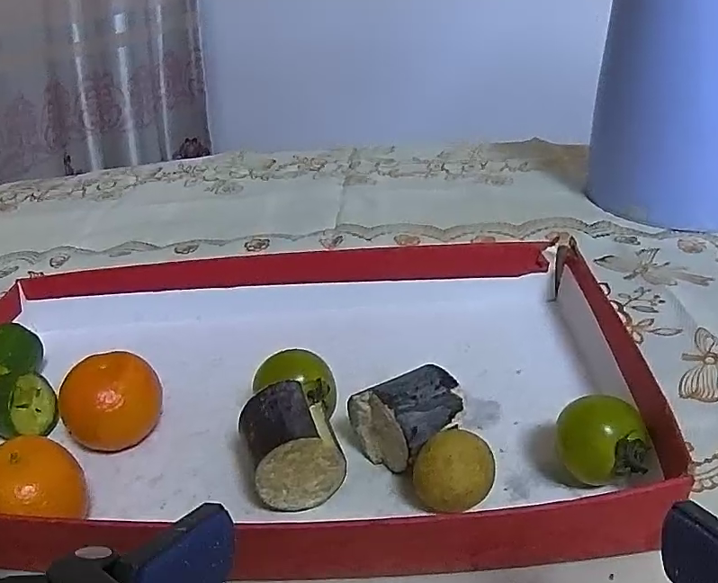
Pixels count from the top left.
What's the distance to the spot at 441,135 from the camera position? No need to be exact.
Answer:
About 1.2 m.
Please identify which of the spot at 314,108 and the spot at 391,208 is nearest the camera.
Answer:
The spot at 391,208.
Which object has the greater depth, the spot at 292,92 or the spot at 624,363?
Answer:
The spot at 292,92.
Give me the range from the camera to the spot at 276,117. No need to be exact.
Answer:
About 1.3 m.
